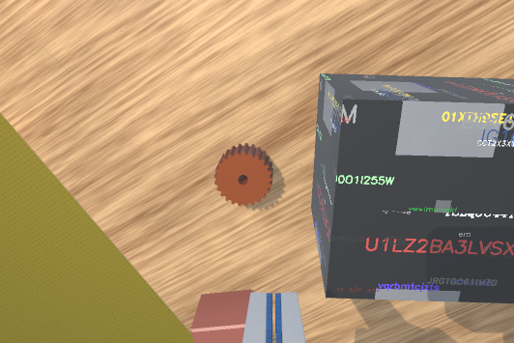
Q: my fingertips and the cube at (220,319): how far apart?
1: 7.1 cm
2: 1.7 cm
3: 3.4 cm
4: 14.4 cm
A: 4: 14.4 cm
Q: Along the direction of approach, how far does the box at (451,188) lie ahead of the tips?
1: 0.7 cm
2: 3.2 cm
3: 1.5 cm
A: 2: 3.2 cm
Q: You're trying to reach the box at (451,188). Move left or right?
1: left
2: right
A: 2: right
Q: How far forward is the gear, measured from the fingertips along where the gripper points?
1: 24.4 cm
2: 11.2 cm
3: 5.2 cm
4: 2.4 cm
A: 2: 11.2 cm
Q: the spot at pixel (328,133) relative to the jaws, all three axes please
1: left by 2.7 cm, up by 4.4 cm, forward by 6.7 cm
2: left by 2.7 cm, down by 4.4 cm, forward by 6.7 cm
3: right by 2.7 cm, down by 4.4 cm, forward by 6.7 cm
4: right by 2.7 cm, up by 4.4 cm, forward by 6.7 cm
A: 4: right by 2.7 cm, up by 4.4 cm, forward by 6.7 cm
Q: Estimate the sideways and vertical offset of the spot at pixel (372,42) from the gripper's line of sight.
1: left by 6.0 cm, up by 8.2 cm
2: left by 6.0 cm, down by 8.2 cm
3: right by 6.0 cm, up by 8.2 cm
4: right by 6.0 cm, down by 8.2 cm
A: 3: right by 6.0 cm, up by 8.2 cm
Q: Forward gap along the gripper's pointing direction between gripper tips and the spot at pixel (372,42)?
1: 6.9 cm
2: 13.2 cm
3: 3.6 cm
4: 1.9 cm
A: 2: 13.2 cm
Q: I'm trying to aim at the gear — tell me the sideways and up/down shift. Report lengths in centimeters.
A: left by 1.6 cm, up by 1.0 cm
